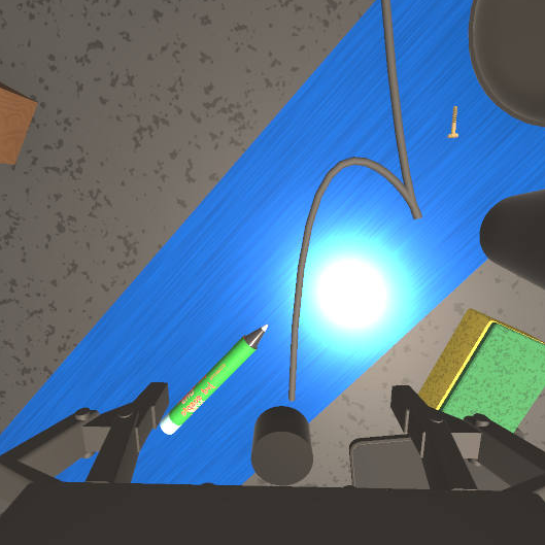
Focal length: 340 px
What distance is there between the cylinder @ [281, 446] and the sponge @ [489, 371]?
Approximately 0.176 m.
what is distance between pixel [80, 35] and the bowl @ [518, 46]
Approximately 0.328 m.
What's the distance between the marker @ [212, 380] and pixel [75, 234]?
Approximately 0.173 m.
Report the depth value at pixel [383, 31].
Approximately 0.249 m.
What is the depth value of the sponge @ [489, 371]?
Approximately 0.262 m.
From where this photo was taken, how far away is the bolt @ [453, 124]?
Approximately 0.257 m.
